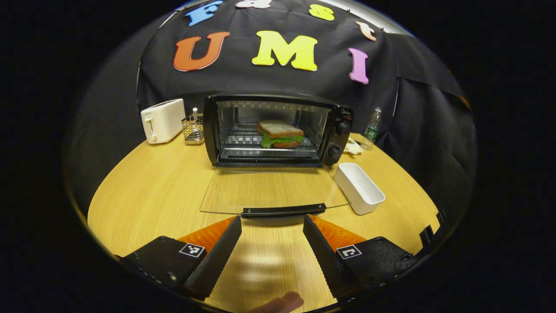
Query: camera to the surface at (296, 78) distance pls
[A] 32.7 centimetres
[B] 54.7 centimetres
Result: [B] 54.7 centimetres
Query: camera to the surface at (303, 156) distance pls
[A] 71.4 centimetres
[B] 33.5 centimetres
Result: [B] 33.5 centimetres
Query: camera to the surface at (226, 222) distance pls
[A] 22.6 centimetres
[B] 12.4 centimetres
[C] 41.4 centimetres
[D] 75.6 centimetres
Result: [B] 12.4 centimetres
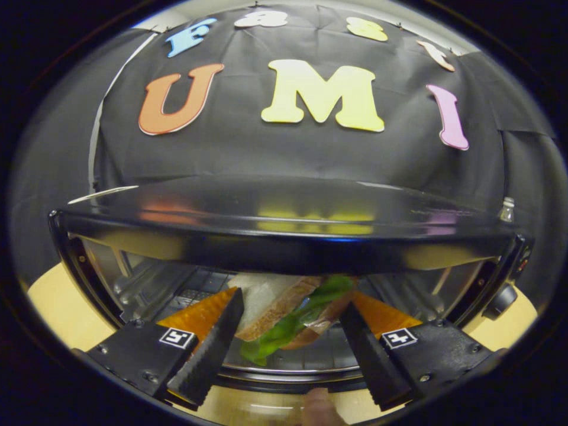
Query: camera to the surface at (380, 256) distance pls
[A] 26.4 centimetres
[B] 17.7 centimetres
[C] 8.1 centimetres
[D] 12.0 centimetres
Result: [C] 8.1 centimetres
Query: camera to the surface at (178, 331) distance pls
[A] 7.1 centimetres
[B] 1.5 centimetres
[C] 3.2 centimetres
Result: [A] 7.1 centimetres
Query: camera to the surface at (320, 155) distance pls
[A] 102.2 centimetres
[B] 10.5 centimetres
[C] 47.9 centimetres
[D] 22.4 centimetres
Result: [C] 47.9 centimetres
